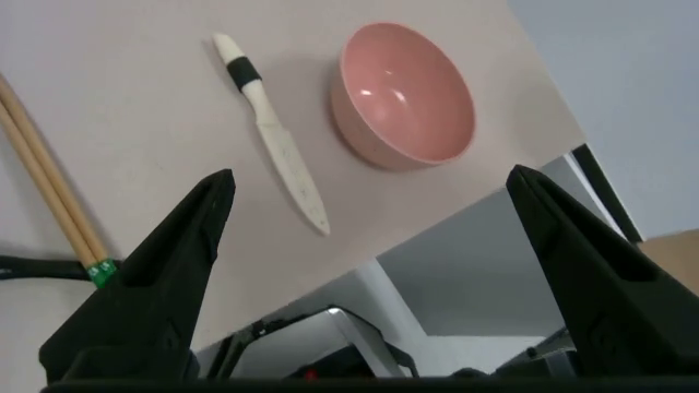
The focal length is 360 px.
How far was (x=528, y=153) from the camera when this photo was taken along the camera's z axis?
512 mm

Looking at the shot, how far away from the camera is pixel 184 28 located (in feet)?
1.074

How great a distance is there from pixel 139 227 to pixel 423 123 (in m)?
0.286

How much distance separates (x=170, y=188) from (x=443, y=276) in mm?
815

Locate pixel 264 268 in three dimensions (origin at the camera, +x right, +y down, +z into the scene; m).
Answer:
(-0.066, 0.052, 0.291)

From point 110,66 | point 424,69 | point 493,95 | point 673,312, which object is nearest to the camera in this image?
point 673,312

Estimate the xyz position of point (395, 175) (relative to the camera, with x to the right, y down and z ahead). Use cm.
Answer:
(5.3, -3.0, 38.5)

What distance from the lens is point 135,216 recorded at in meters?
0.261

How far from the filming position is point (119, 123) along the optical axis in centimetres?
27.6

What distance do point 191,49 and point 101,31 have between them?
0.224 feet

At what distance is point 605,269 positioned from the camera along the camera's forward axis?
83 mm

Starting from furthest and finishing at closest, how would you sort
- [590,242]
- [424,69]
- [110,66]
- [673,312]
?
[424,69], [110,66], [590,242], [673,312]

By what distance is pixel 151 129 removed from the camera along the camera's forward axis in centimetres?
28.6

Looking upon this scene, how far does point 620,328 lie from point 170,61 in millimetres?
350

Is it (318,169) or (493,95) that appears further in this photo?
(493,95)

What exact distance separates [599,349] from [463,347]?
1.256m

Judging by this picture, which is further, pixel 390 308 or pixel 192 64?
pixel 390 308

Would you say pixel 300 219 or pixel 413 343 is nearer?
pixel 300 219

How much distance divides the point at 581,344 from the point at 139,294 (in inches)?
4.24

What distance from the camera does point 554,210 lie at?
0.104 meters

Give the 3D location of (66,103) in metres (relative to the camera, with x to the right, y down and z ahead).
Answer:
(-0.207, -0.074, 0.265)

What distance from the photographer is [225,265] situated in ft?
0.911

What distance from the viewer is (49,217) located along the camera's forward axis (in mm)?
237
